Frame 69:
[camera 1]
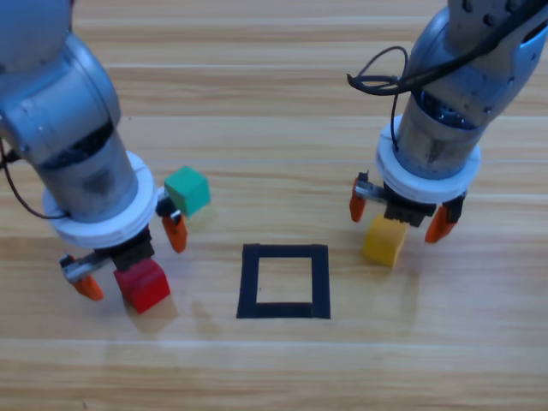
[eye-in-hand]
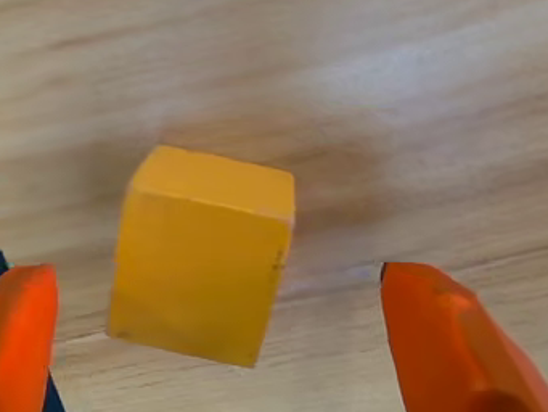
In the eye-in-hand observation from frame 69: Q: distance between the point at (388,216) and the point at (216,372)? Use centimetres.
7.3cm
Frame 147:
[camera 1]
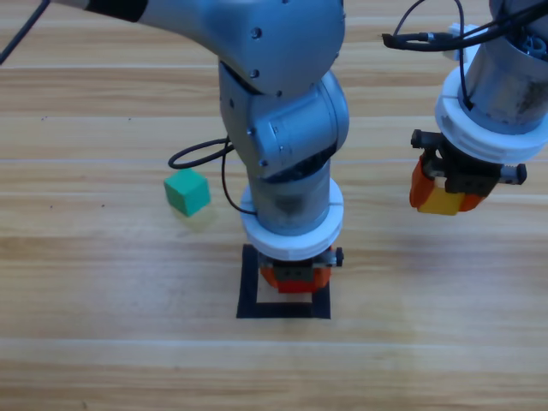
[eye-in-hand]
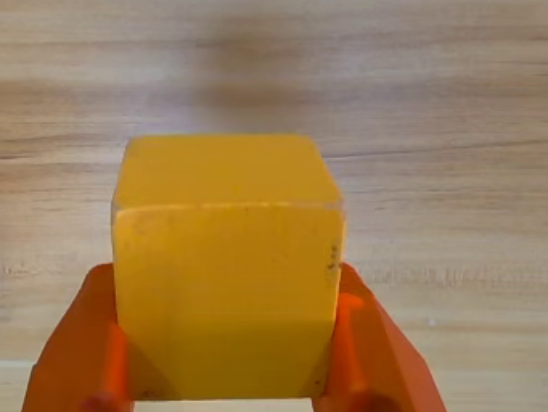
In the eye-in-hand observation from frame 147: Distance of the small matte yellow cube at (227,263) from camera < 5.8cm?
no
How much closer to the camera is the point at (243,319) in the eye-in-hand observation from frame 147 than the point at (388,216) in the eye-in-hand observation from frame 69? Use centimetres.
6.9cm
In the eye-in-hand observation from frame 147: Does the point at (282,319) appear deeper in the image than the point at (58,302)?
no
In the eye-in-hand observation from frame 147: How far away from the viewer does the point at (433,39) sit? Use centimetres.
23.3cm
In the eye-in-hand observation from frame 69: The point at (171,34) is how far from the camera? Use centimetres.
16.5cm
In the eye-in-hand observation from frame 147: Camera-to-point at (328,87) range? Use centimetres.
23.7cm
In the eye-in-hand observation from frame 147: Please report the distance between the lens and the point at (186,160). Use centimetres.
12.3cm
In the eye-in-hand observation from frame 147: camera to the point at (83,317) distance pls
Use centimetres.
11.5cm
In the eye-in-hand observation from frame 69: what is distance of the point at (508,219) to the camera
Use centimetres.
18.3cm
